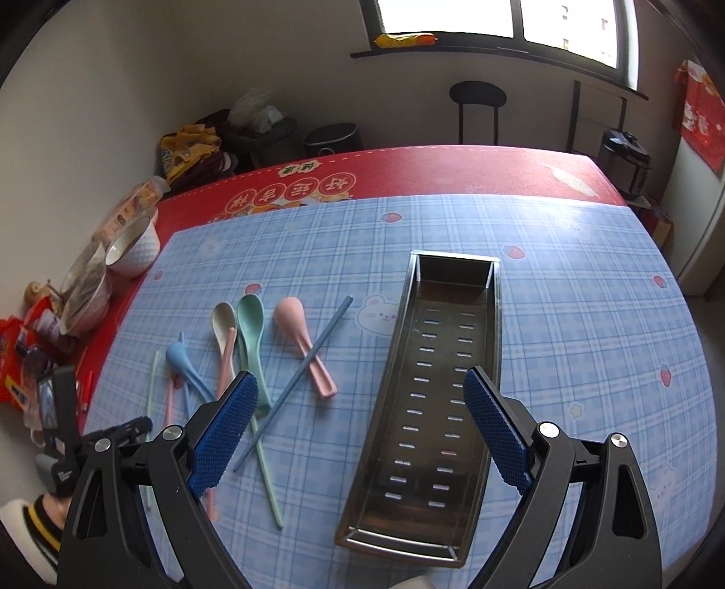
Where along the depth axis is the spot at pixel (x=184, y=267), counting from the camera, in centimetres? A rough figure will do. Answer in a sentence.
The camera is separated from the spot at pixel (x=184, y=267) by 44 centimetres.
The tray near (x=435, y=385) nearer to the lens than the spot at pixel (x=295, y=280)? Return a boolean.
True
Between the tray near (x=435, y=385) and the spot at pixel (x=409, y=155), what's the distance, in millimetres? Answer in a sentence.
The estimated distance from the spot at pixel (x=409, y=155) to the tray near (x=435, y=385) is 468 millimetres.
